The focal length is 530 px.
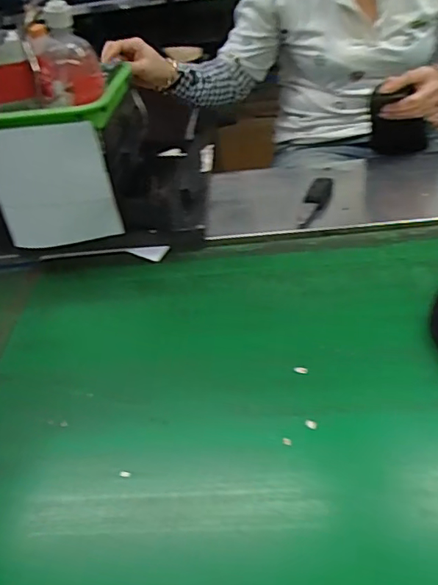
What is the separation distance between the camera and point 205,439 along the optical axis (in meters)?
0.54

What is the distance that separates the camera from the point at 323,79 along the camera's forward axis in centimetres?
112.9

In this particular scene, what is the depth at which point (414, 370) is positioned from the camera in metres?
0.59

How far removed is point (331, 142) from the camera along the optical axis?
118.8 cm

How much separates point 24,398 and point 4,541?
17.3cm

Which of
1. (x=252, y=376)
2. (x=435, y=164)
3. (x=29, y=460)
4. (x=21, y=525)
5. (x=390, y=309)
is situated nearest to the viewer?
(x=21, y=525)

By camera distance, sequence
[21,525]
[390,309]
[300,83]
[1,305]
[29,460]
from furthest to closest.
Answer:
[300,83], [1,305], [390,309], [29,460], [21,525]

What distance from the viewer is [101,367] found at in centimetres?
63.1

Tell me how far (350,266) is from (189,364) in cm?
28.6

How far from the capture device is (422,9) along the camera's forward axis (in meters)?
1.04

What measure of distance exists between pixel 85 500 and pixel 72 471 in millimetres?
37

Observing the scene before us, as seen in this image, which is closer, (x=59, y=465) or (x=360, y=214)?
(x=59, y=465)

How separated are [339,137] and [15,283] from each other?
0.76 m

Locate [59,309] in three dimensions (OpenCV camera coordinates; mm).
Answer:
(-221, 23, 728)

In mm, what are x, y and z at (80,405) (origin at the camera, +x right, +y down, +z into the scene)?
(-155, 127, 592)

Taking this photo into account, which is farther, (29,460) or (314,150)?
(314,150)

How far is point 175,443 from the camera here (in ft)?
1.77

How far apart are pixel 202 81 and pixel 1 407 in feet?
2.50

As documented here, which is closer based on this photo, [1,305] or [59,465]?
[59,465]

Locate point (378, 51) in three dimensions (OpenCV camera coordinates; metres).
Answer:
(0.318, -0.483, 1.071)

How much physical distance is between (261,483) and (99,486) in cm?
15.4

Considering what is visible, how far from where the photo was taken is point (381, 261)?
2.480 feet

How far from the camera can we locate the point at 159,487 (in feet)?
1.65
